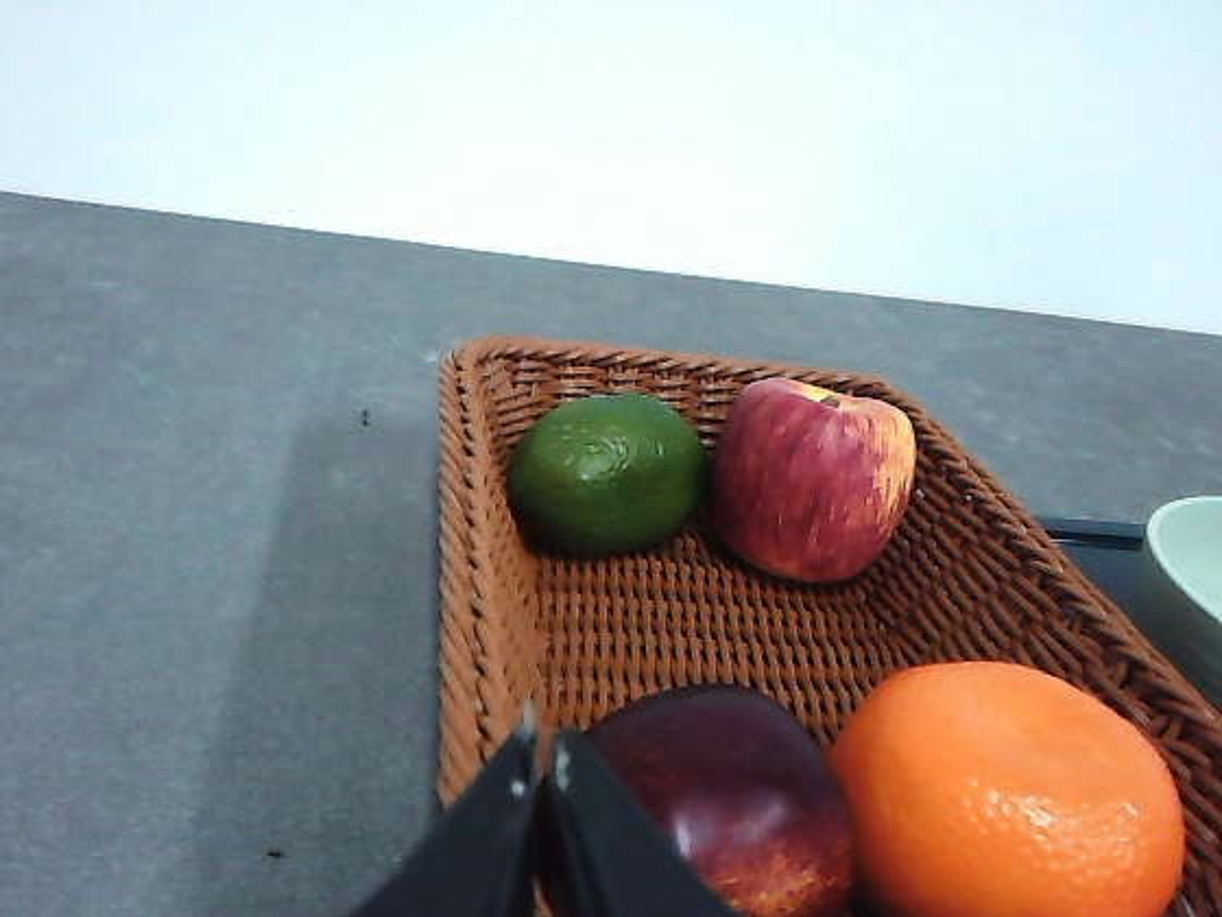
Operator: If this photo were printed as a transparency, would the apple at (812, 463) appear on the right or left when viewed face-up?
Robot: Right
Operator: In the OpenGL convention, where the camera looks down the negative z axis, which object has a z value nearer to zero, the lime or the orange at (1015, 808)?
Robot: The orange
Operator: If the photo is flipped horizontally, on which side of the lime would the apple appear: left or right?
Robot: Left
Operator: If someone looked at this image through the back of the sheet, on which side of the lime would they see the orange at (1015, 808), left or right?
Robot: Left
